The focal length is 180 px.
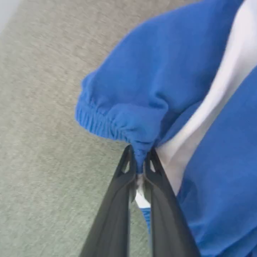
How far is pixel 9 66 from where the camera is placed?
183mm

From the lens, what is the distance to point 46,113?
16.0 centimetres

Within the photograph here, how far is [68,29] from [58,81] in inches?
1.97

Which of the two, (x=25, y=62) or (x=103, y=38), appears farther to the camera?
(x=25, y=62)

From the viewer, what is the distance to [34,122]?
0.536 feet

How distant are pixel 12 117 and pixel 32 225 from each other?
9.8 centimetres

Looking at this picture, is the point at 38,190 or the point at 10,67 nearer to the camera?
the point at 38,190

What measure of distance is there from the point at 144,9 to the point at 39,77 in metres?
0.111

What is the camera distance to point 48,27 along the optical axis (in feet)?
0.561

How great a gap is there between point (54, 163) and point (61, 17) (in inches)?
5.32

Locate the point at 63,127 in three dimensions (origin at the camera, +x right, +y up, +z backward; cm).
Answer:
(-5.4, 0.1, -15.3)

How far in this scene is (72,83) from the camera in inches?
6.08

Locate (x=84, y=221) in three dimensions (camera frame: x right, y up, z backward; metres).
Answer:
(-0.034, -0.072, -0.142)

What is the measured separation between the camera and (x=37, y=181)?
15.6cm

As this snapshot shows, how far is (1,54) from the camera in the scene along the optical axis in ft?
0.617

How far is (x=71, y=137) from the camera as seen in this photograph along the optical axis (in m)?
0.149

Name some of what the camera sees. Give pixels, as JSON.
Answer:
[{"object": "elastic waistband", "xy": [97, 122]}]
